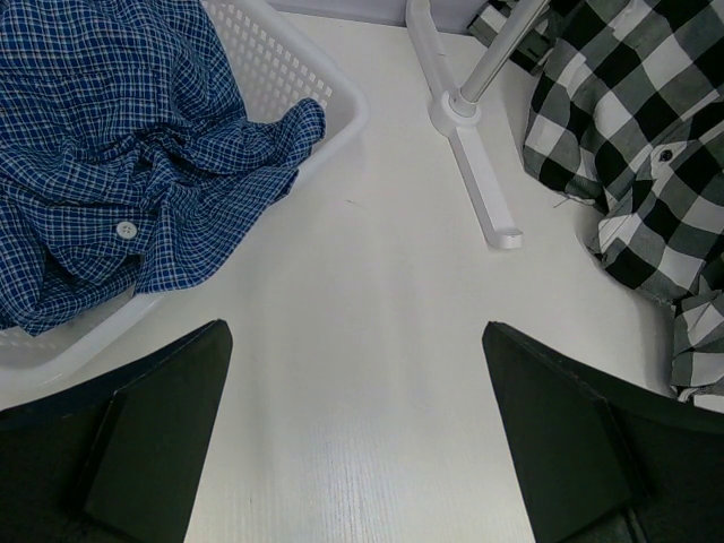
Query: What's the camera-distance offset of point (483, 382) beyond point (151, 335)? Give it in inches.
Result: 2.4
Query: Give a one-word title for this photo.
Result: Laundry
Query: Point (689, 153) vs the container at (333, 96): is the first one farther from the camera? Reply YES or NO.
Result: YES
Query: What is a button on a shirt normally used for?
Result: It is used to fasten the shirt closed.
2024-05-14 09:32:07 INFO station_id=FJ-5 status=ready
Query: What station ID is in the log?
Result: The station ID in the log is FJ-5.
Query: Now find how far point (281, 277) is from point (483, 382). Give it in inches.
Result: 8.7
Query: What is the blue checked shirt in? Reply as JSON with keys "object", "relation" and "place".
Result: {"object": "blue checked shirt", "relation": "in", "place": "white plastic basket"}
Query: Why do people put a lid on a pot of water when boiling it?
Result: A lid traps heat so the water boils faster.
